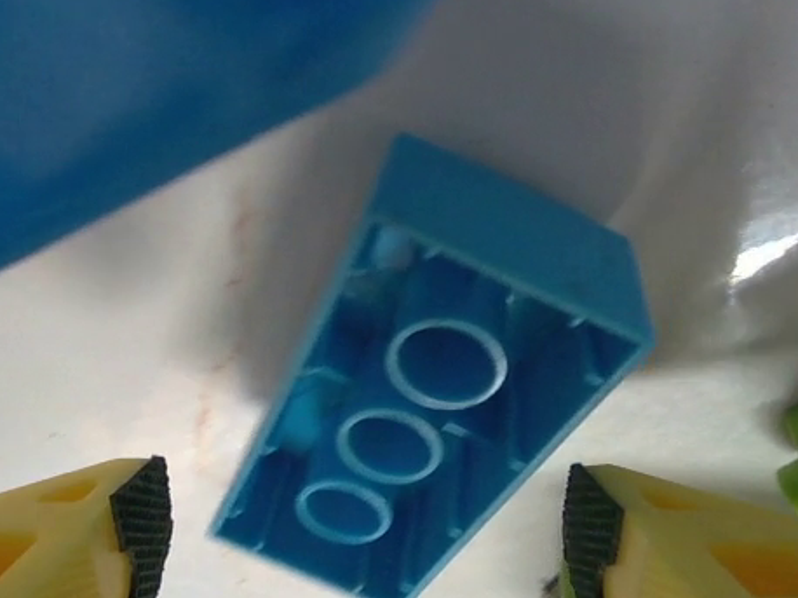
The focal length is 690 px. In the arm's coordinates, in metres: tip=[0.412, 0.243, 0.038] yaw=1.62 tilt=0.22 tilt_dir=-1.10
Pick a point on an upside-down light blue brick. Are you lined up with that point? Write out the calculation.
Upside-down light blue brick: at (439, 372)
Going straight down, the gripper lands at: (368, 494)
Offset right in the image ≈ 0.008 m
Offset up in the image ≈ 0.022 m
Image right, in the arm's axes = (cos(yaw), sin(yaw)) = (cos(1.62), sin(1.62)) = (-0.049, 0.999)
Image up, in the arm's axes = (-sin(yaw), cos(yaw)) = (-0.999, -0.049)
Move = offset right × image right + offset up × image up = 0.008 × (-0.049, 0.999) + 0.022 × (-0.999, -0.049) = (-0.022, 0.007) m
Target = tip + move = (0.412, 0.243) + (-0.022, 0.007) = (0.390, 0.250) m
Distance to move = √((-0.022)² + 0.007²) = 0.023 m
Lined up (within 0.02 m)? 0.023 ≥ 0.02, so no
